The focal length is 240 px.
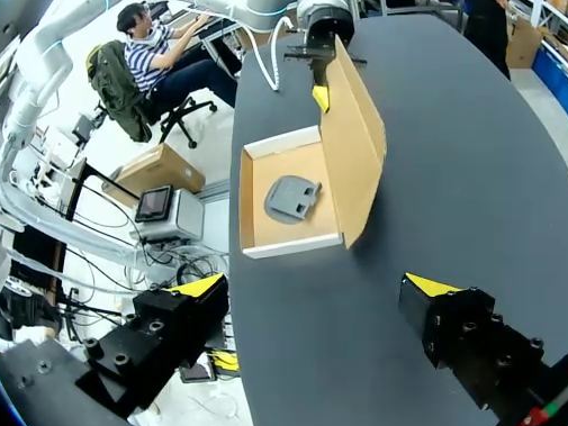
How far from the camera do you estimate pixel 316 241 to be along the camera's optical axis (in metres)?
0.313

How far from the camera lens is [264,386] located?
289 millimetres

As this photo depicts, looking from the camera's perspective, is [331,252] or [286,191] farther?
[286,191]

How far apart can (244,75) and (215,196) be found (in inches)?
35.77

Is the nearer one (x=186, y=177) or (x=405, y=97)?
(x=405, y=97)

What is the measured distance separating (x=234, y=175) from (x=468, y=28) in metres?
2.148

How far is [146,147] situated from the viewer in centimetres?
205.1

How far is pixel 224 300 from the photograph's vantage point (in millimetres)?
110

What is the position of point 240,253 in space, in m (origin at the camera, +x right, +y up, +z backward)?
(-0.073, -0.067, -0.383)

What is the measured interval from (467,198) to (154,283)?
137.9cm

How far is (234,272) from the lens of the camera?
0.374 meters

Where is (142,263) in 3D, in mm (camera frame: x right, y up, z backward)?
(-706, -255, -1001)

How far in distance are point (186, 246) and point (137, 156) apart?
670mm

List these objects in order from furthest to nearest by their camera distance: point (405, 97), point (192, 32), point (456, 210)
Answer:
point (192, 32)
point (405, 97)
point (456, 210)

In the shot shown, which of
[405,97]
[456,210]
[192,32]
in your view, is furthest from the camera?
[192,32]

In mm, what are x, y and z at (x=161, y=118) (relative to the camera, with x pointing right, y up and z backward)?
(-1316, 944, -2100)

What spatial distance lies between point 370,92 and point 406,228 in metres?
0.295

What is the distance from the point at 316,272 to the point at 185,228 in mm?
970

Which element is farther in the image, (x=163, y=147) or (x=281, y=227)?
(x=163, y=147)

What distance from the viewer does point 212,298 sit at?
0.319 ft

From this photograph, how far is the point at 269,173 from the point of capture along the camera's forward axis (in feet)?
1.385

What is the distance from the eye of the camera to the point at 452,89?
1.163ft

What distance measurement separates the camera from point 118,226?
1.508 m
